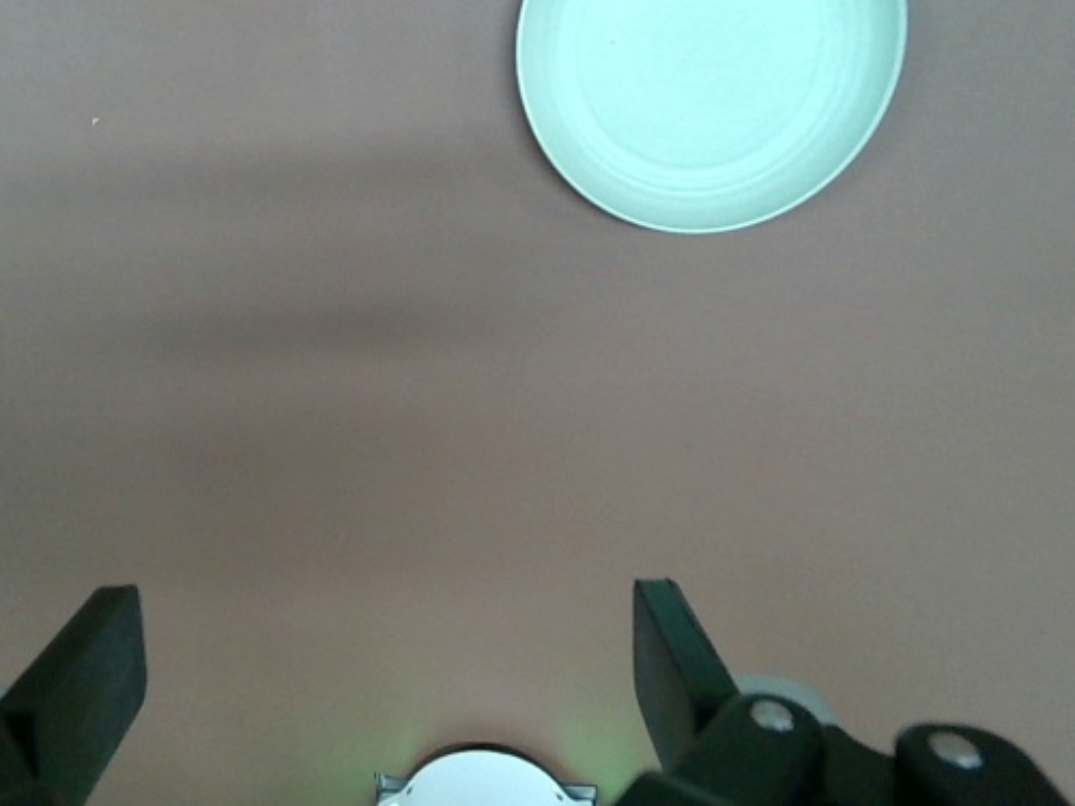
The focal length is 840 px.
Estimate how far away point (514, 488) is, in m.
0.611
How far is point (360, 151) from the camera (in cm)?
55.0
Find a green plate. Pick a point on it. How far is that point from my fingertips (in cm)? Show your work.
Where the fingertips would meet: pixel (388, 596), depth ≈ 16.4 cm
Green plate: pixel (712, 33), depth ≈ 50.4 cm
Forward = object depth − fingertip depth = 50.4 − 16.4 = 34.0 cm
Right of the fingertips ≈ 17.4 cm
Down from the fingertips ≈ -21.8 cm
Straight-line distance = √(forward² + right² + down²) = √(34.0² + 17.4² + (-21.8)²) = 44.0 cm
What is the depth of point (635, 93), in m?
0.518
